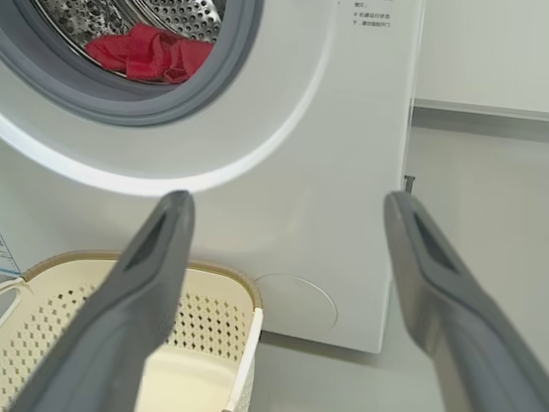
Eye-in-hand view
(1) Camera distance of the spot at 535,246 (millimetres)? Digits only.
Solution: 768
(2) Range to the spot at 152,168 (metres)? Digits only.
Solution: 0.521
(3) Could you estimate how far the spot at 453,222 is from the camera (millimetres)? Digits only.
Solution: 828
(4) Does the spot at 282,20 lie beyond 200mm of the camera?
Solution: yep
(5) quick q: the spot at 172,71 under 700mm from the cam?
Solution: yep
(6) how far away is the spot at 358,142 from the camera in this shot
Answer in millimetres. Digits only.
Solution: 423
